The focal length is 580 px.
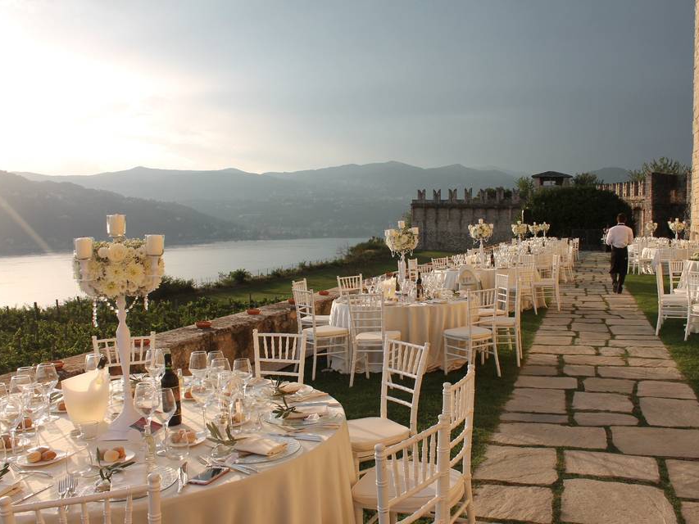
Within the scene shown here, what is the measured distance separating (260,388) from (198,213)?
51.5 meters

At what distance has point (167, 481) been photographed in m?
1.93

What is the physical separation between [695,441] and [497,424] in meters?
1.33

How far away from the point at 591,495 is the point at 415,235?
4854 mm

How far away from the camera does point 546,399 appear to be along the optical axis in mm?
5026

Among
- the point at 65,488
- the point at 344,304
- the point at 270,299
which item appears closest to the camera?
the point at 65,488

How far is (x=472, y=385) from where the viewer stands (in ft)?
8.61

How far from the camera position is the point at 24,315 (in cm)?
956

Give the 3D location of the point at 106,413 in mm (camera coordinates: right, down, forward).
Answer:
(-1123, 700, 2725)

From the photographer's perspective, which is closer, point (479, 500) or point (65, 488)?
point (65, 488)

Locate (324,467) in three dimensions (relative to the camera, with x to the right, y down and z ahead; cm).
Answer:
(-10, 80, 228)

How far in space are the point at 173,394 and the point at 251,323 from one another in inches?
162

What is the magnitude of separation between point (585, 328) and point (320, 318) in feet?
12.6

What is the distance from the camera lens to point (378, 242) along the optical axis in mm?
33628

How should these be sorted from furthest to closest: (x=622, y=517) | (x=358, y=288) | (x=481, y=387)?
(x=358, y=288) > (x=481, y=387) > (x=622, y=517)

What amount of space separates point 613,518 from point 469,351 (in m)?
2.80

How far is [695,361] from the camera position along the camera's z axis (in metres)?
6.11

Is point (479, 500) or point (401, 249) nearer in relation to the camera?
point (479, 500)

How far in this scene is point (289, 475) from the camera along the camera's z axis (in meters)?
2.09

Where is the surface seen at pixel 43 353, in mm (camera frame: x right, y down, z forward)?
(-3345, 998, 6438)

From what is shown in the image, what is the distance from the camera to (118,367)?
12.8 feet

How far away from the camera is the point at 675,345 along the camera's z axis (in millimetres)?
6931

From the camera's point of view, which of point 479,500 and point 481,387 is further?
point 481,387
